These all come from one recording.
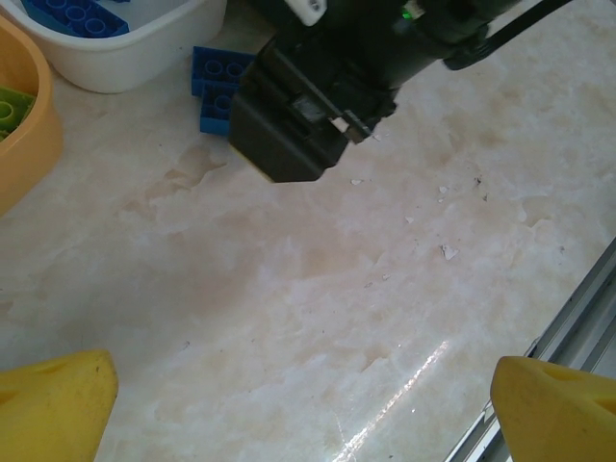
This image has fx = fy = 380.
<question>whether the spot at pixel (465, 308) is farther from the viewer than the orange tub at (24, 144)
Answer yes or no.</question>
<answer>yes</answer>
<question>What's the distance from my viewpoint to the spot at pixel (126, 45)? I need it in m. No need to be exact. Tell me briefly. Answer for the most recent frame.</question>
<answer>Looks like 0.23 metres.</answer>
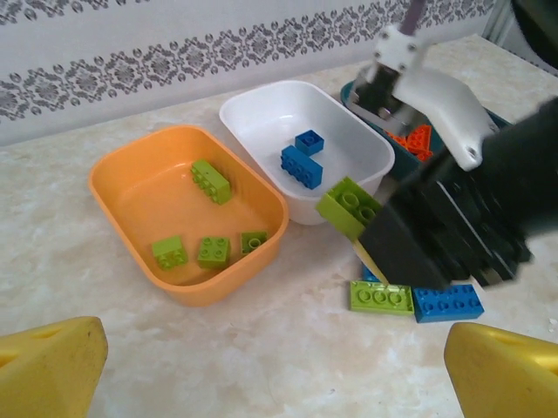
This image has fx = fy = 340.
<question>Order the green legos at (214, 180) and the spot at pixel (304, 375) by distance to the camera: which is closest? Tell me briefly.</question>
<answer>The spot at pixel (304, 375) is in front.</answer>
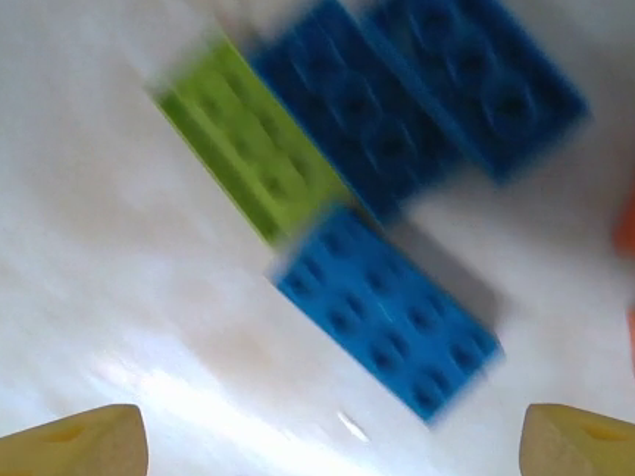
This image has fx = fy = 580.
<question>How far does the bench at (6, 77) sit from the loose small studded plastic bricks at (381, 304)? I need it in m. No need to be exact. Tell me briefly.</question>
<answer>roughly 0.16 metres</answer>
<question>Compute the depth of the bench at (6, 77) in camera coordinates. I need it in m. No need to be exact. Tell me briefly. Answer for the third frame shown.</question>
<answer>It's roughly 0.21 metres from the lens.</answer>
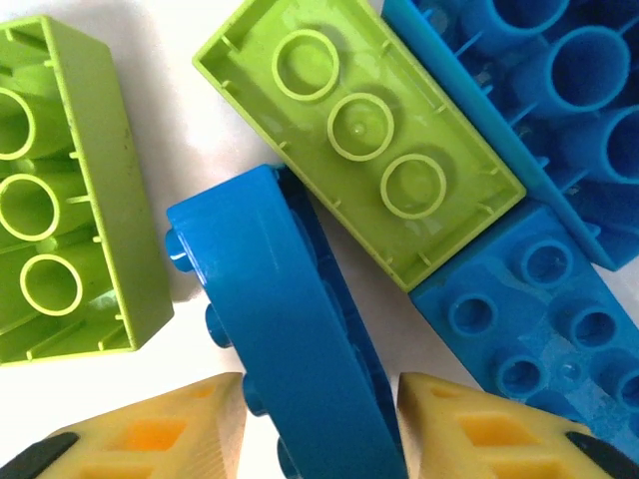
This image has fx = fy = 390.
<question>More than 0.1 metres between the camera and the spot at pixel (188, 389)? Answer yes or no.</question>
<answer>no</answer>
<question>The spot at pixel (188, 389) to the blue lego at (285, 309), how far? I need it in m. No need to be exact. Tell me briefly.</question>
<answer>I'd say 0.03 metres.</answer>
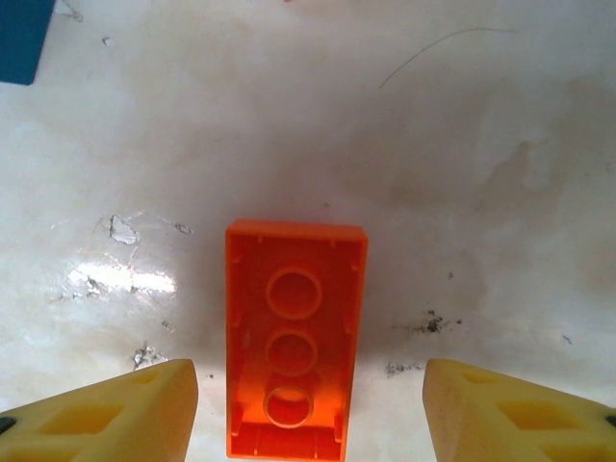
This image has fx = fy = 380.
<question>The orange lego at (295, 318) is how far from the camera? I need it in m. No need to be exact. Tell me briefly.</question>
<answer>Approximately 0.09 metres.</answer>
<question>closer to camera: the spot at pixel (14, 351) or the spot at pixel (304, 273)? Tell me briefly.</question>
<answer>I'd say the spot at pixel (304, 273).</answer>
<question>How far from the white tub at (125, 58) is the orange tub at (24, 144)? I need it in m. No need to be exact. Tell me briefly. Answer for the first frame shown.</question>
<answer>approx 0.09 metres</answer>
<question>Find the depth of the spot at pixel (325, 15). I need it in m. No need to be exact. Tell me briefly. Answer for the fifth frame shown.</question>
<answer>That's 0.08 metres.</answer>
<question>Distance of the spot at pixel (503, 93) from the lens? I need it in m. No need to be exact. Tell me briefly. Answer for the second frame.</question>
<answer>Roughly 0.62 metres.</answer>
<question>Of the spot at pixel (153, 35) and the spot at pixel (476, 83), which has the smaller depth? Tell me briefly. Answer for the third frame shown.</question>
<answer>Going with the spot at pixel (476, 83).</answer>
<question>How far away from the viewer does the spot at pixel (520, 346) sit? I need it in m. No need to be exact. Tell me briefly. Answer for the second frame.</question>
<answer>I'd estimate 0.08 metres.</answer>
